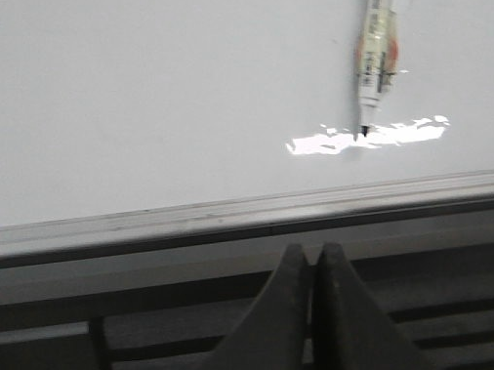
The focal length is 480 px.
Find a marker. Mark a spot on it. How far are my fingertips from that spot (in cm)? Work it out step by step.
Where the fingertips would meet: at (310, 278), depth ≈ 11.6 cm
Marker: at (377, 49), depth ≈ 32.1 cm
Ahead = object depth − fingertip depth = 32.1 − 11.6 = 20.5 cm
Right of the fingertips ≈ 4.4 cm
Down from the fingertips ≈ -9.5 cm
Straight-line distance = √(ahead² + right² + down²) = √(20.5² + 4.4² + (-9.5)²) = 23.0 cm
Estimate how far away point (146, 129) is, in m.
0.324
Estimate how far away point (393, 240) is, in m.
0.364
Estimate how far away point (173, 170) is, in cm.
32.3
